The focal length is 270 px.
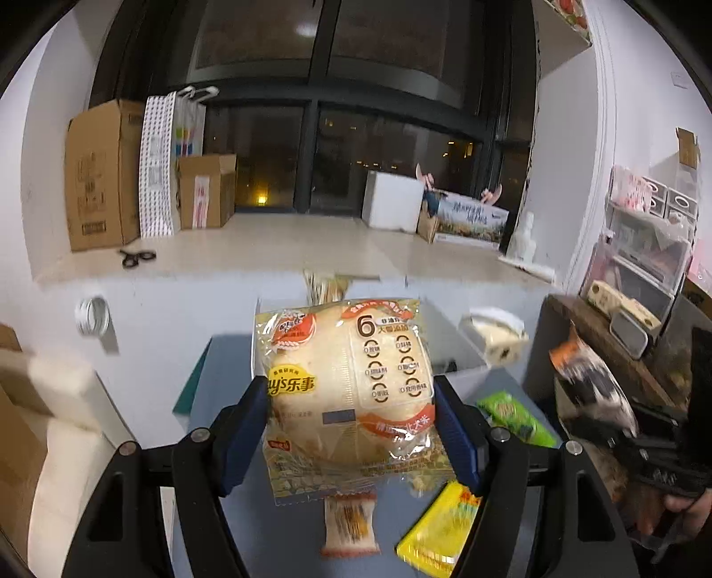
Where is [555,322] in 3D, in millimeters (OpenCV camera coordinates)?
(661, 47, 705)

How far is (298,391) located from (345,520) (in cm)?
21.6

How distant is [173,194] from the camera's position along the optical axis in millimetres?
565

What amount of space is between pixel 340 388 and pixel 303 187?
36.01 inches

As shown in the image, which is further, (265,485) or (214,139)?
(214,139)

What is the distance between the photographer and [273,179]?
863 millimetres

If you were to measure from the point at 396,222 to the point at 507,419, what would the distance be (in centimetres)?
66.5

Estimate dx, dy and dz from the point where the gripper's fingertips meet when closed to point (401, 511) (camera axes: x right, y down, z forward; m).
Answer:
(0.057, 0.197, 0.113)

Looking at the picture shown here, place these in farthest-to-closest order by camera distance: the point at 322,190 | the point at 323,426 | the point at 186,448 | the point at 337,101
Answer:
1. the point at 322,190
2. the point at 337,101
3. the point at 323,426
4. the point at 186,448

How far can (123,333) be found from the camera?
0.44 metres

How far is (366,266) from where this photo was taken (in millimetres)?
540

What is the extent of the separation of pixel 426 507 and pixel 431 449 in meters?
0.24

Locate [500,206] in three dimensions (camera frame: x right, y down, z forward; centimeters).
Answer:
(58.1, -39.1, 89.7)

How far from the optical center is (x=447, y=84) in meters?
0.75

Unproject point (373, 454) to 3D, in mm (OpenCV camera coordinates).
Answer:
(8, 57, 95)

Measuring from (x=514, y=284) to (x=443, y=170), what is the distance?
0.62 m

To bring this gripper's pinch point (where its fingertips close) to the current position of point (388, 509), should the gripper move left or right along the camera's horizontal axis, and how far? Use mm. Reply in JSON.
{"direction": "right", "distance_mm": 43}

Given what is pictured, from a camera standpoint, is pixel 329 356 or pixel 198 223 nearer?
pixel 329 356

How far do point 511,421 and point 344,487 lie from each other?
14.61 inches

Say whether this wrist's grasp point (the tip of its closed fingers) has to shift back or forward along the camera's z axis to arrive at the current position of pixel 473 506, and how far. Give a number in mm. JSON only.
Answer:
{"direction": "forward", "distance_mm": 98}

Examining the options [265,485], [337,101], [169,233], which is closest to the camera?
[265,485]

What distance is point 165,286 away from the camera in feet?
1.36

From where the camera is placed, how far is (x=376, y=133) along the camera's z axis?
33.27 inches

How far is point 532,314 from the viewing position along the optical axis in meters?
0.66

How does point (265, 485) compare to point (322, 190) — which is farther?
point (322, 190)

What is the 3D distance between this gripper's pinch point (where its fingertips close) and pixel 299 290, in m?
0.37

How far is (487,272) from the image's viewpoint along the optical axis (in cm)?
62.8
